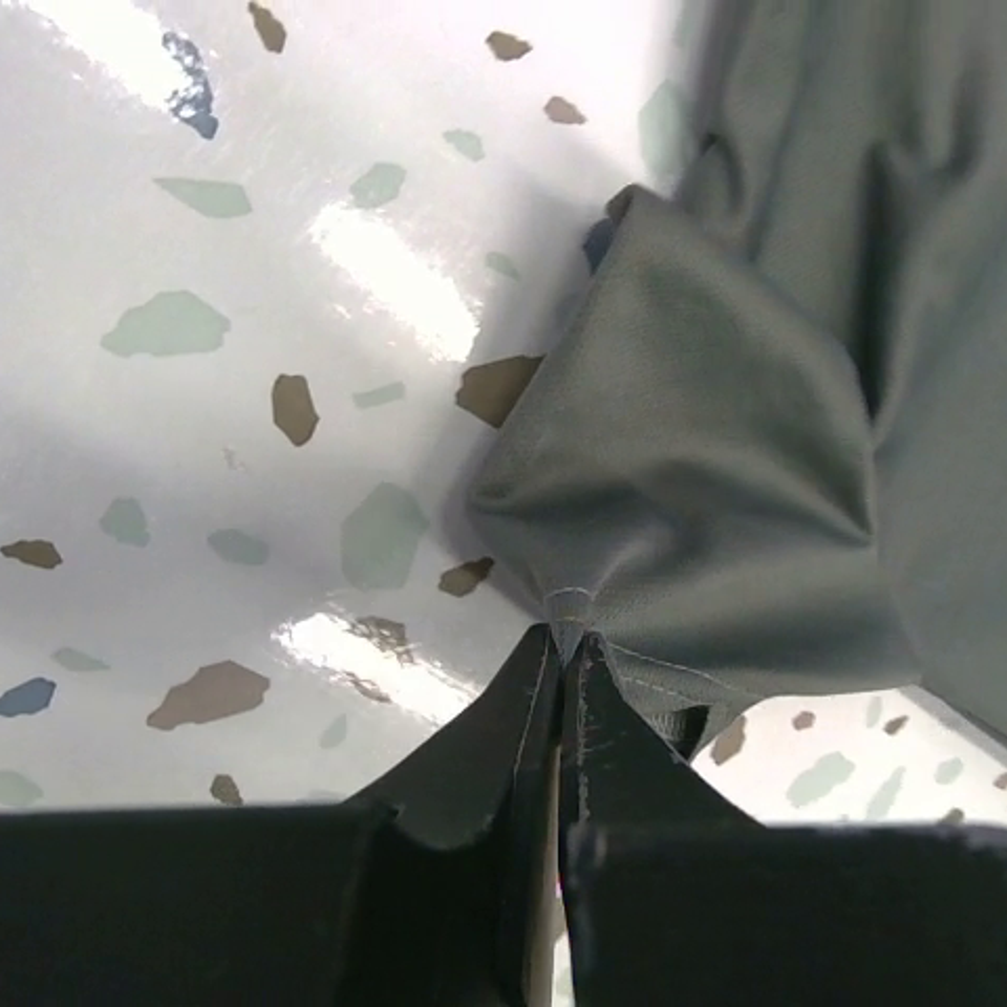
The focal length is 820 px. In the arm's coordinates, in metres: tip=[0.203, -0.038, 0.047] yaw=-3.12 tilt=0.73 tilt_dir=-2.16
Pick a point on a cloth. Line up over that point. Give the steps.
Cloth: at (898, 408)
Spot straight below the gripper: (481, 569)
Offset right in the picture ≈ 0.129 m
Offset up in the picture ≈ 0.029 m
Picture right, in the arm's axes = (cos(yaw), sin(yaw)) = (cos(-3.12), sin(-3.12)) = (-1.000, -0.022)
Picture up, in the arm's axes = (-sin(yaw), cos(yaw)) = (0.022, -1.000)
Move = offset right × picture right + offset up × picture up = 0.129 × (-1.000, -0.022) + 0.029 × (0.022, -1.000) = (-0.128, -0.032) m
Goal = tip + move = (0.203, -0.038) + (-0.128, -0.032) = (0.075, -0.070) m
Distance to move = √((-0.128)² + (-0.032)²) = 0.132 m
Lined up to begin with (within 0.02 m)? 0.132 ≥ 0.02, so no
